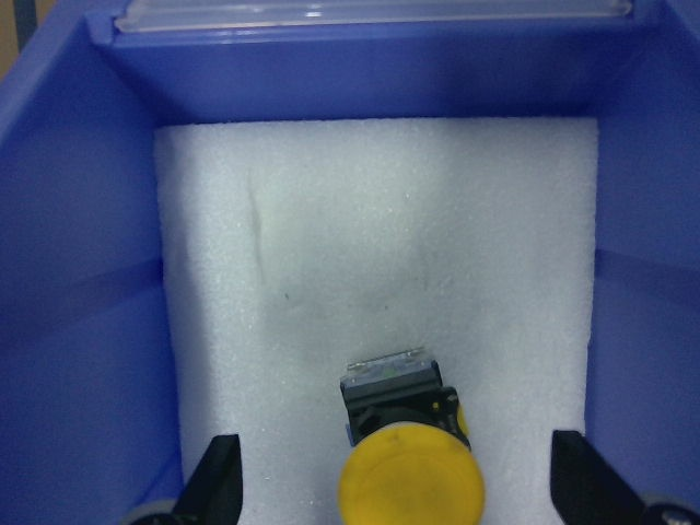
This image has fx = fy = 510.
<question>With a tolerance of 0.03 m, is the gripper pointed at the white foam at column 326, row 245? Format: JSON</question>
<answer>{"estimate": false}</answer>
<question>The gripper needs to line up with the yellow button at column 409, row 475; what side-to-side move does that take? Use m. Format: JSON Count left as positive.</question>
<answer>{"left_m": -0.002}</answer>
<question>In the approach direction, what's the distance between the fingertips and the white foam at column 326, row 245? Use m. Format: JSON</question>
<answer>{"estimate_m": 0.046}</answer>
